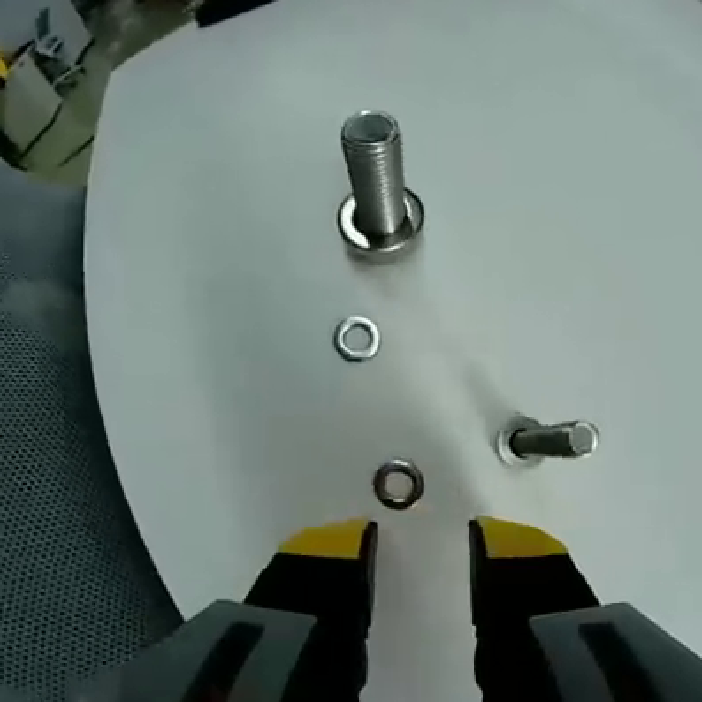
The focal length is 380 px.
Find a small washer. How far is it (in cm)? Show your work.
Location: (356, 322)
Opposite edges: (357, 315), (357, 361)
Apparent size = 361 - 315 = 46 px
Actual size: about 1.9 cm
Distance = focal length * actual size / apparent size = 380 * 1.9 / 46 = 15.7 cm
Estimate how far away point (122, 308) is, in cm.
16.1
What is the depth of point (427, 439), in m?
0.143
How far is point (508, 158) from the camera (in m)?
0.175
